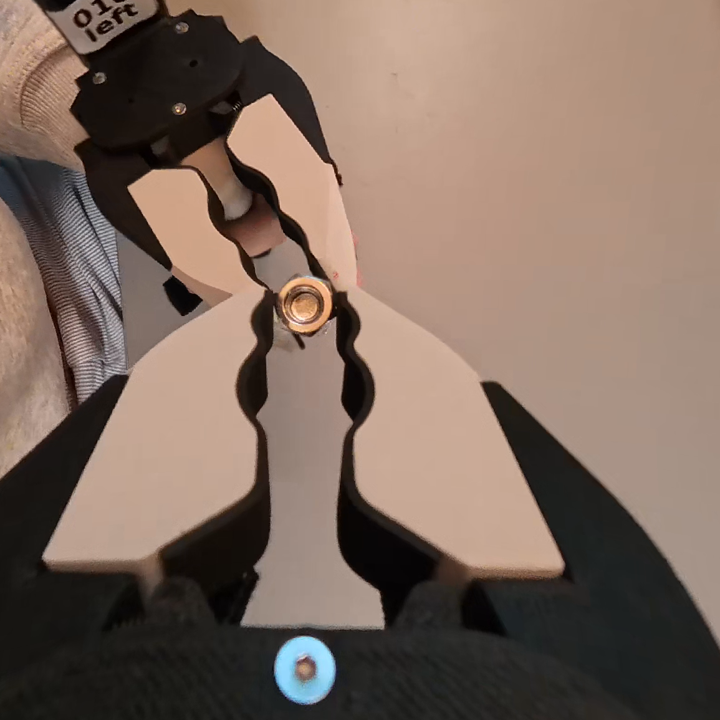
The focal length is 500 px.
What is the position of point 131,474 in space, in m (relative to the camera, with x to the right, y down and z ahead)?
(-0.035, 0.017, 0.074)

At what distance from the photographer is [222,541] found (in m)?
0.07

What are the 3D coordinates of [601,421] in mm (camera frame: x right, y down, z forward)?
(155, 38, 352)

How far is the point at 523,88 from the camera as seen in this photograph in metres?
0.35

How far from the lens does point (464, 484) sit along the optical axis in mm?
79

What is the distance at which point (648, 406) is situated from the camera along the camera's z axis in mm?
356

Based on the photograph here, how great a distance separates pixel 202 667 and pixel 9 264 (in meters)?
0.32

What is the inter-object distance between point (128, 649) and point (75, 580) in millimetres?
15

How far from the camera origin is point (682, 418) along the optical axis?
358 mm

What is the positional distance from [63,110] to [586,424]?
36.5 cm

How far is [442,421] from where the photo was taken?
9.0 cm

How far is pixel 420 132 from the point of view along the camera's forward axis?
34.2 cm

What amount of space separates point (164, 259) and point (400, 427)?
12.7 cm

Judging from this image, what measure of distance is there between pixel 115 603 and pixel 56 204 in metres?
0.41

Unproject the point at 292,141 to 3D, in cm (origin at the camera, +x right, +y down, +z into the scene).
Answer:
(-2.6, -8.3, 18.2)

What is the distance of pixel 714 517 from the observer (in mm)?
359

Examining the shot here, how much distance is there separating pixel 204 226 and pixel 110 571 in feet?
0.46

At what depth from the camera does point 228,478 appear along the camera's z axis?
7.5 centimetres
